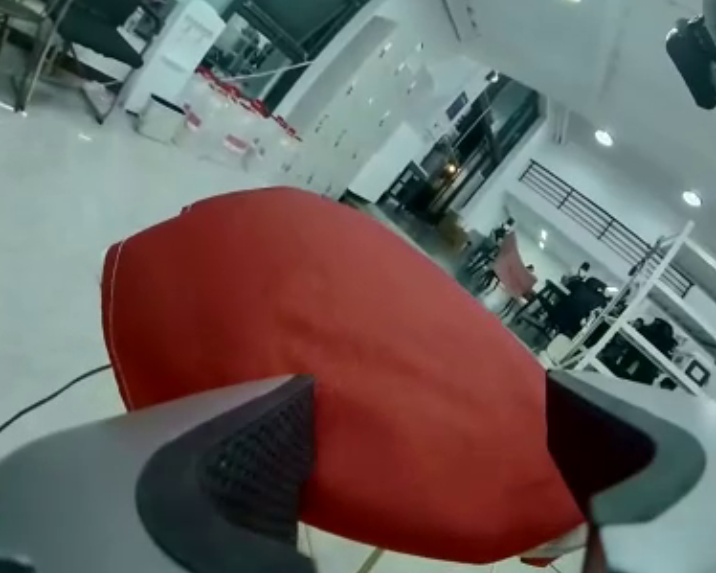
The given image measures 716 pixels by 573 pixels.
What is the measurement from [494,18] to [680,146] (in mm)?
2558

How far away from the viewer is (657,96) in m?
1.317

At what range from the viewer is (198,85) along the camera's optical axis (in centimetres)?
169.6

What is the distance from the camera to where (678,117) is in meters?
1.282

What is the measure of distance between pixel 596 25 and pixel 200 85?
10.672 ft

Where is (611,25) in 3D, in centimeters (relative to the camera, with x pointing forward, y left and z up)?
(102.9, -177.9, 191.0)

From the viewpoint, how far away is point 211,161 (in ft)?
6.662

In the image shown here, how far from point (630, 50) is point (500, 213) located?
478.4 cm

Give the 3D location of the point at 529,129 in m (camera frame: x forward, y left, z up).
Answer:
(4.944, -3.675, 3.443)

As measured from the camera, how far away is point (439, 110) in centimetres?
364.6

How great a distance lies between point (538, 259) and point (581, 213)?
4.707ft

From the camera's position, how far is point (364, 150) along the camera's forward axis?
116.08 inches

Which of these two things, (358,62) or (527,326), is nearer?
(358,62)

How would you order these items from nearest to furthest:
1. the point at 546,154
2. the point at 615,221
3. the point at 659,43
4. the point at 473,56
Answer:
1. the point at 659,43
2. the point at 473,56
3. the point at 615,221
4. the point at 546,154

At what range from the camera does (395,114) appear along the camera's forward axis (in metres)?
2.758

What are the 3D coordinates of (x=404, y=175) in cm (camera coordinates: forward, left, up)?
(424.8, -68.9, 173.7)

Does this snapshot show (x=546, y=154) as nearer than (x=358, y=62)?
No

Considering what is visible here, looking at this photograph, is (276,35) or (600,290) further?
(600,290)

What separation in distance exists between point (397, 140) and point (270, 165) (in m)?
1.566

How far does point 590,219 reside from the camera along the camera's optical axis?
15.657 feet

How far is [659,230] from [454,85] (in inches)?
211.51

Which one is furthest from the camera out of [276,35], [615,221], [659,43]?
[615,221]

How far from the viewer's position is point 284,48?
2322mm
